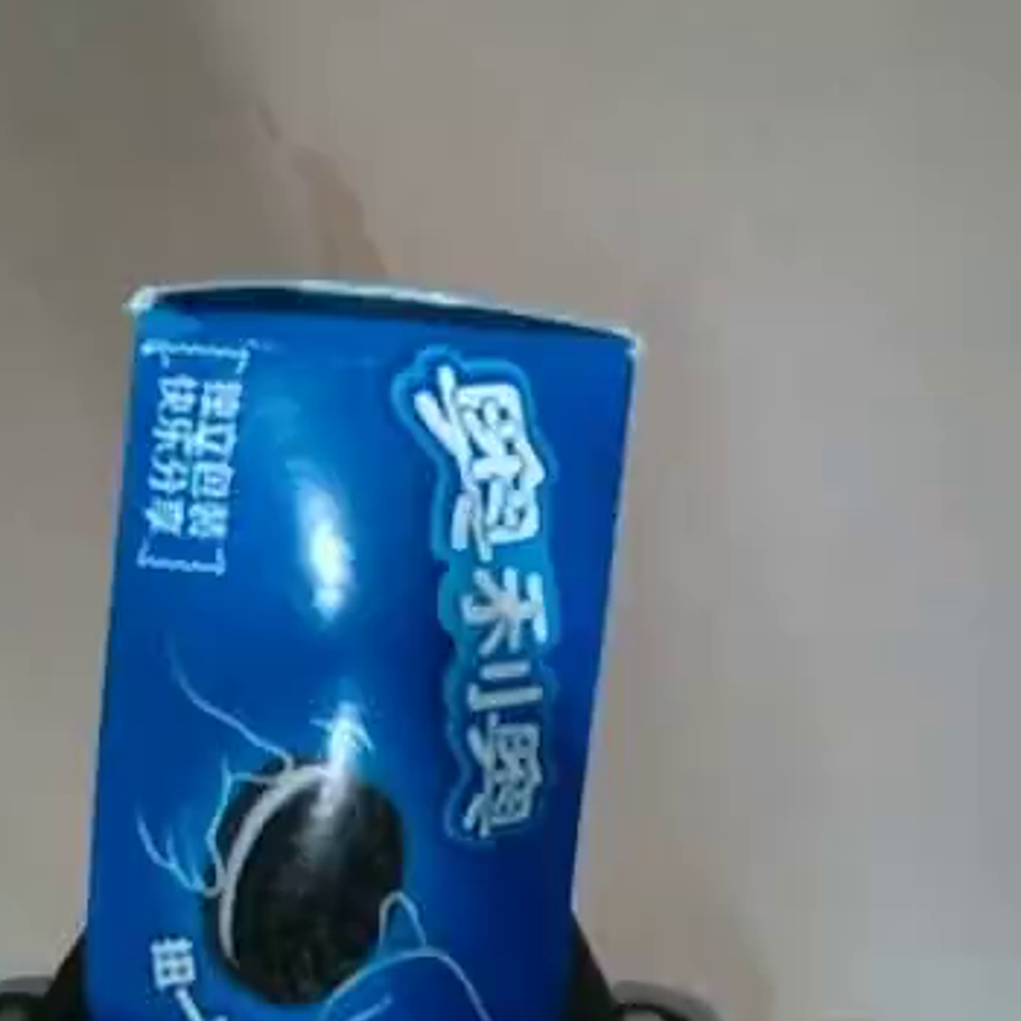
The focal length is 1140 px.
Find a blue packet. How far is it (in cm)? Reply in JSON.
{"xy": [360, 587], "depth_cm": 9.5}
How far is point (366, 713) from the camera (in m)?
0.097
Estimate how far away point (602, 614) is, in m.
0.099
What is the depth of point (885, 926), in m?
0.627
